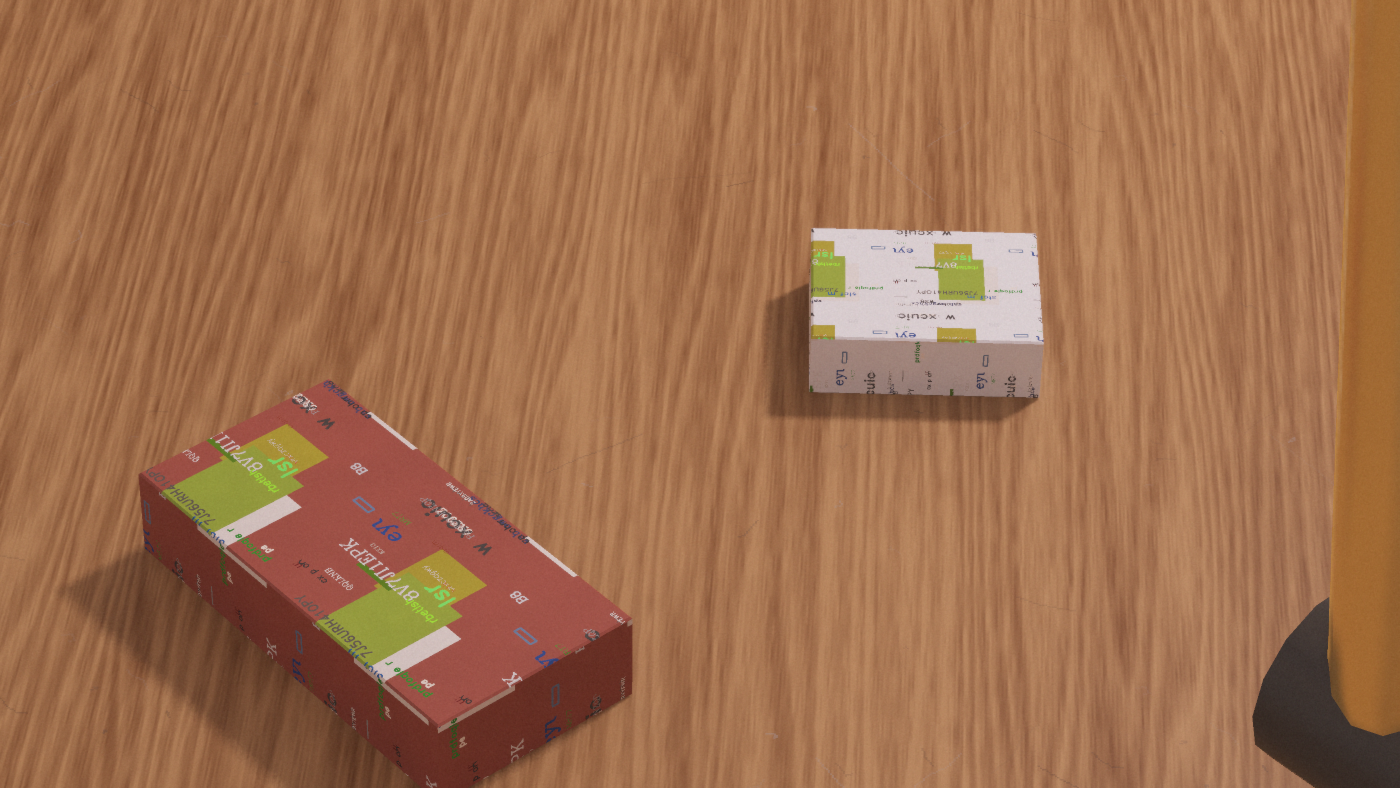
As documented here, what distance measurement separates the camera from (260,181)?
5.806 feet

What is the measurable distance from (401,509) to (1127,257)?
1.157 feet

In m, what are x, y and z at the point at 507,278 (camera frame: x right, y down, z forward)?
(-0.078, -0.047, 1.720)

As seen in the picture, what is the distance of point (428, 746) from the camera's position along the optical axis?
4.829 ft

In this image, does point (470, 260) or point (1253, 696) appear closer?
point (1253, 696)

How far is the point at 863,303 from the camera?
5.462 feet

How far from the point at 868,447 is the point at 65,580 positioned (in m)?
0.310

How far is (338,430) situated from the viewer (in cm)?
158.4

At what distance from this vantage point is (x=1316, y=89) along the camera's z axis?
1.833 metres

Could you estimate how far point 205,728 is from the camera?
1.512 meters

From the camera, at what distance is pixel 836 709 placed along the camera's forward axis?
1.525 metres

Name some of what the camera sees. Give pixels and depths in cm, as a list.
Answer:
- box (924,313): 166.1 cm

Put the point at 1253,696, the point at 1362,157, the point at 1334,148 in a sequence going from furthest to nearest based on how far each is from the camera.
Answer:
the point at 1334,148
the point at 1253,696
the point at 1362,157

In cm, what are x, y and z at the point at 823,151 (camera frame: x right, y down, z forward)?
(5.2, -10.2, 179.2)

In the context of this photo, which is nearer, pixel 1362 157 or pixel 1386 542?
pixel 1362 157

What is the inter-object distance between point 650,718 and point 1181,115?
43.8 cm

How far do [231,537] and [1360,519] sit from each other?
490 mm

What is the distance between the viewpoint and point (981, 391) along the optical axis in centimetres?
166.3
